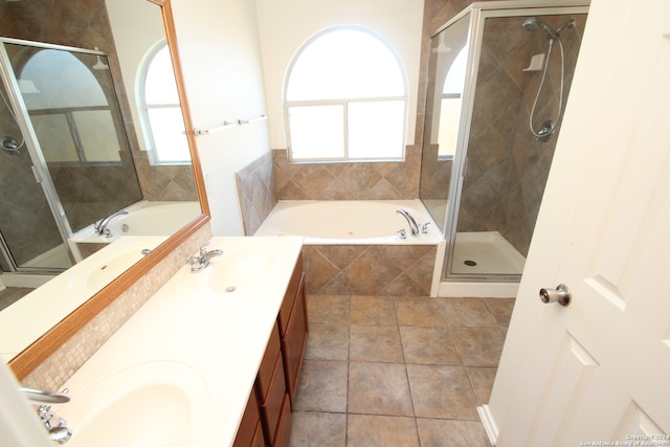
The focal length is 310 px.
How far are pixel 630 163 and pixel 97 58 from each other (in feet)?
5.12

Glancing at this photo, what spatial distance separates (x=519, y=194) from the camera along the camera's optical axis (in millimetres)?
2896

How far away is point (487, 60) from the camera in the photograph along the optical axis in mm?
2471

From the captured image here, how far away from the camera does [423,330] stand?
7.09 ft

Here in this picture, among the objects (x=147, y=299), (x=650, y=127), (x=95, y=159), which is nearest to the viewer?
(x=650, y=127)

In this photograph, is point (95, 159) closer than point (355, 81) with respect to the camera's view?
Yes

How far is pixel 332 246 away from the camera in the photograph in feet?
7.93

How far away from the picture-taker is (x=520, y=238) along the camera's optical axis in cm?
285

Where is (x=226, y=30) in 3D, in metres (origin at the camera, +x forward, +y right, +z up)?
(2.12, -0.74, 1.32)

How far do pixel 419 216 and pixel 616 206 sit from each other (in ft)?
7.16

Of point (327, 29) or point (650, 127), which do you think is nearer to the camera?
point (650, 127)

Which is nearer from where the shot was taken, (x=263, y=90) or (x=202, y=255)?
(x=202, y=255)

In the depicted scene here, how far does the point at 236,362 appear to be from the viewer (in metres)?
0.91

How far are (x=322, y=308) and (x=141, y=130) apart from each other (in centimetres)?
170

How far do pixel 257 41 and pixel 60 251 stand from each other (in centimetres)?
257

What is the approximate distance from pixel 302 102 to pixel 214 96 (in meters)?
1.37

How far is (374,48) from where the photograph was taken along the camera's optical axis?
291 cm

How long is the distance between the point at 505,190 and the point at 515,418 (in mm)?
2388

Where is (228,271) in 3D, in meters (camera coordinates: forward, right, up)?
(1.54, -0.53, -0.24)

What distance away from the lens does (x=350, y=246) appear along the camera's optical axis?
2.41 m

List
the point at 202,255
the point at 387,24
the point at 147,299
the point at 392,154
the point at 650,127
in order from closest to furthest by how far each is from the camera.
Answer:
the point at 650,127
the point at 147,299
the point at 202,255
the point at 387,24
the point at 392,154

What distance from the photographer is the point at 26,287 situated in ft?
2.58

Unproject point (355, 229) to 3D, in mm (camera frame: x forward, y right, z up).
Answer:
(3318, 219, -67)
